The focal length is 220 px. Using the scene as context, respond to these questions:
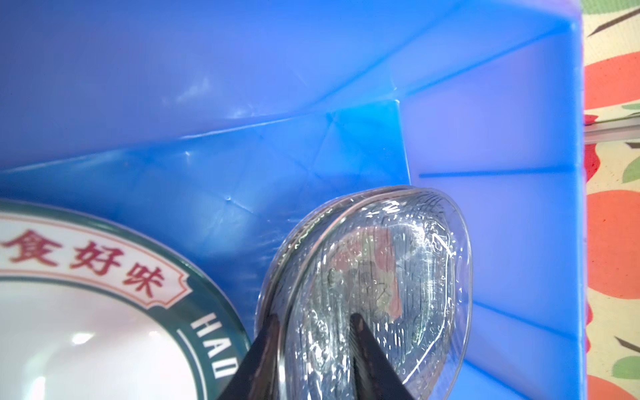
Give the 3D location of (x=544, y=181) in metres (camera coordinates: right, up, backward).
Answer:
(0.124, 0.007, -0.121)

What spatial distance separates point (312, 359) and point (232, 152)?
9.8cm

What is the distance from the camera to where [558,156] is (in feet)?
0.376

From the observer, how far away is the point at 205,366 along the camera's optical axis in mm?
97

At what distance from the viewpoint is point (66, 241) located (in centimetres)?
7.0

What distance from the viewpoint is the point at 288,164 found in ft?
0.418

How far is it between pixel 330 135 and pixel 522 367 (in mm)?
201

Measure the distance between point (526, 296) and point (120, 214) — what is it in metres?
0.225

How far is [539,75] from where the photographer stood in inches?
4.38

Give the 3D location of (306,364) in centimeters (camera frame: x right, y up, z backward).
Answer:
(-0.4, -7.0, -9.9)

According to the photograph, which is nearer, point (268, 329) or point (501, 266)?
point (268, 329)

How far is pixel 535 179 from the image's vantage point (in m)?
0.124

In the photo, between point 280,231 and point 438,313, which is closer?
point 280,231

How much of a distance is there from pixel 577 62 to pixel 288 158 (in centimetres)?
14.3

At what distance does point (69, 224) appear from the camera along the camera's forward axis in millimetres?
69

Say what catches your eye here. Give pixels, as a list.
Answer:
- clear textured rounded-square glass plates (381, 270)

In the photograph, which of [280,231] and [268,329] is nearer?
[268,329]

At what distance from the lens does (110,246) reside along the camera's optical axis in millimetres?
75
